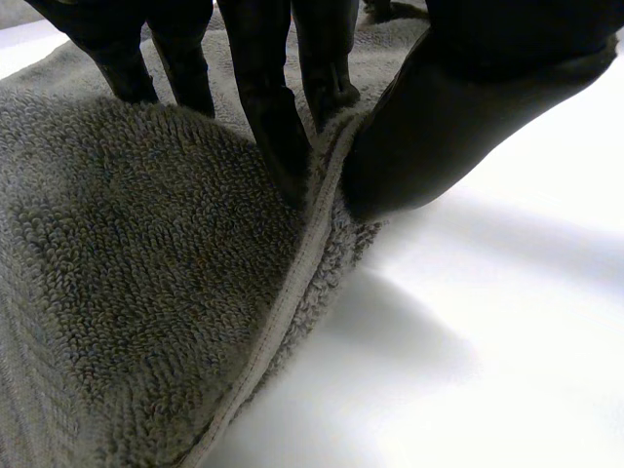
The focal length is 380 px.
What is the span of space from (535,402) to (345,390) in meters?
0.066

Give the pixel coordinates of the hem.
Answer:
[293,284]

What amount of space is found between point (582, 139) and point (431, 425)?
0.541 feet

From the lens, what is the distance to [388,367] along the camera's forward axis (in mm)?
141

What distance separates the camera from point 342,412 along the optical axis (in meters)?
0.134

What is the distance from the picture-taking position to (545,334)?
144 millimetres

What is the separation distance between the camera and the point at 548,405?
0.430 feet

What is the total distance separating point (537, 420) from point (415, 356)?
4.4 cm

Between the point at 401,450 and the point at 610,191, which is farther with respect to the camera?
the point at 610,191

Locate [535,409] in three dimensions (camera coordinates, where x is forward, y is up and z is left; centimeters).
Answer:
(13.1, -6.0, -7.7)

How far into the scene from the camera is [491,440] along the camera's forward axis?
12.7cm

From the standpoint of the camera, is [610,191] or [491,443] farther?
[610,191]

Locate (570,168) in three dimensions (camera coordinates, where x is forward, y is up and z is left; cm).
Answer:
(18.6, 3.4, -12.6)

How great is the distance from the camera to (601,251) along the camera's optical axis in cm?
16.0

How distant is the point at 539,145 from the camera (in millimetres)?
197

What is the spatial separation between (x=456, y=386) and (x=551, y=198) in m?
0.102

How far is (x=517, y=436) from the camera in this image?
127 mm
